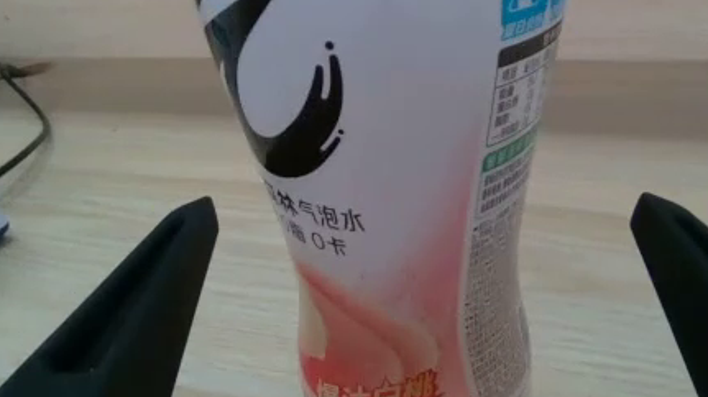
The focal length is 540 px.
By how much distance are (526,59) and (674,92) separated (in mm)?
323

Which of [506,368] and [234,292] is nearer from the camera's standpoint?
[506,368]

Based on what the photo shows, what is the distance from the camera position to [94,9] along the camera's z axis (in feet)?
1.915

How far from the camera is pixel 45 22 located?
618 millimetres

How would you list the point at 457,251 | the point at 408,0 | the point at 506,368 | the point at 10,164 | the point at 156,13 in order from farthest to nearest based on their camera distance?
1. the point at 156,13
2. the point at 10,164
3. the point at 506,368
4. the point at 457,251
5. the point at 408,0

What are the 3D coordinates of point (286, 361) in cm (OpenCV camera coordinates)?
(-2.6, 6.4, 20.8)

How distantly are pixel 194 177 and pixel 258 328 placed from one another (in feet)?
0.484

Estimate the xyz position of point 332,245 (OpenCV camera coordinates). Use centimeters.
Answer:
(-0.4, 0.9, 10.0)

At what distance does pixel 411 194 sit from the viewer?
0.090 m

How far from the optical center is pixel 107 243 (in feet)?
0.974

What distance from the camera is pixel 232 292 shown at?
0.814 ft

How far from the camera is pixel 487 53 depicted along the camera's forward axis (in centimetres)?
7.9

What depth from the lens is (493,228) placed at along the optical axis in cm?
10.2

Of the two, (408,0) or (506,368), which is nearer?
(408,0)

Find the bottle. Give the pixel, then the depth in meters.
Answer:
[399, 219], 0.093 meters

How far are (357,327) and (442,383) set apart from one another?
0.99 inches

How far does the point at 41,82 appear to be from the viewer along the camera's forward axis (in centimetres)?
55.9

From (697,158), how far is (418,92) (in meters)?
0.269
